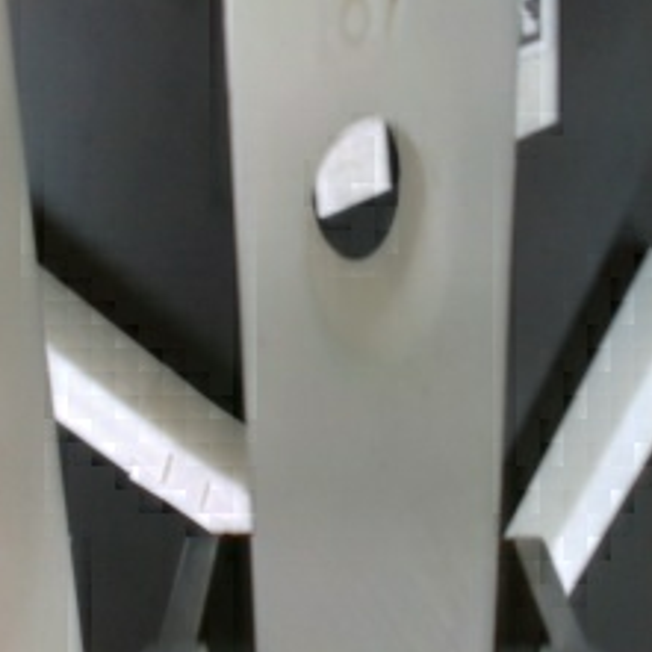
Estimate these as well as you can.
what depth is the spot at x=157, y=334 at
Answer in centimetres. ~24.4cm
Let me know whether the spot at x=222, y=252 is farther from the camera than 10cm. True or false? true
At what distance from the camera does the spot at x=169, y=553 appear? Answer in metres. ~0.283m
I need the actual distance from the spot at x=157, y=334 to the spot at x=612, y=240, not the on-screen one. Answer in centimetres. ~23.3cm
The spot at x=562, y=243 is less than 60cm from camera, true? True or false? true
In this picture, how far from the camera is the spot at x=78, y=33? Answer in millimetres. ~208mm
